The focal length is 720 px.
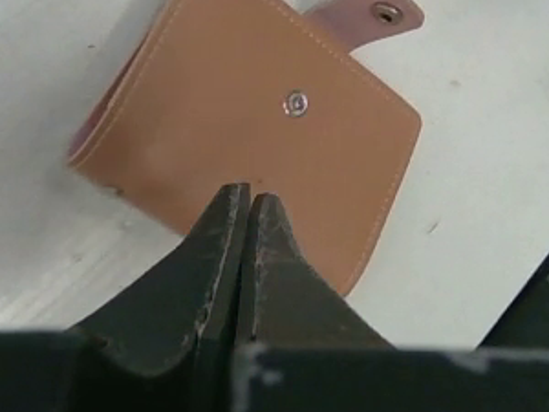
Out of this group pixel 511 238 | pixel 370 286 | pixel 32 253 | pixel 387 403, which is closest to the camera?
pixel 387 403

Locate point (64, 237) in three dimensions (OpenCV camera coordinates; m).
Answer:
(-0.063, 0.009, 0.219)

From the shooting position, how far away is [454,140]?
0.29m

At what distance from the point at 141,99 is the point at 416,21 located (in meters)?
0.09

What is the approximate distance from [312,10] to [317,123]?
0.04 meters

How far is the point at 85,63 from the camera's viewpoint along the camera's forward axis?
0.21 metres

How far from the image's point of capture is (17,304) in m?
0.21

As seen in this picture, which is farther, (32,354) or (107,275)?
(107,275)

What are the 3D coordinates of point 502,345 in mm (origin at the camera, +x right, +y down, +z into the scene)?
(98, 59, 316)

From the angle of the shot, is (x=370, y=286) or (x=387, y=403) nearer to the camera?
(x=387, y=403)

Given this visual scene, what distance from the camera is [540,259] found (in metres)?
0.32

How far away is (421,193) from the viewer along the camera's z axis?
0.926 ft

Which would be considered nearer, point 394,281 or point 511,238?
point 394,281

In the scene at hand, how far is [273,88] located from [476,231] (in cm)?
12.1

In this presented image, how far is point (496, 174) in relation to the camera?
300 millimetres

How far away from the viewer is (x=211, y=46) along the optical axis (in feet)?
0.69

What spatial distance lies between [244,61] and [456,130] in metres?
0.11

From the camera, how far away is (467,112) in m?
0.29

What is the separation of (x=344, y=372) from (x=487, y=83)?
0.910 ft

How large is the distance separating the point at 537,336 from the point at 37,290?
0.22 m

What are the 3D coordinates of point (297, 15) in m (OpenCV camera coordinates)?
(0.007, -0.060, 0.224)

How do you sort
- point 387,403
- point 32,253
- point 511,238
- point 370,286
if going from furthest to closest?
point 511,238, point 370,286, point 32,253, point 387,403

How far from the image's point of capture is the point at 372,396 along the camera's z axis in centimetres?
3.3
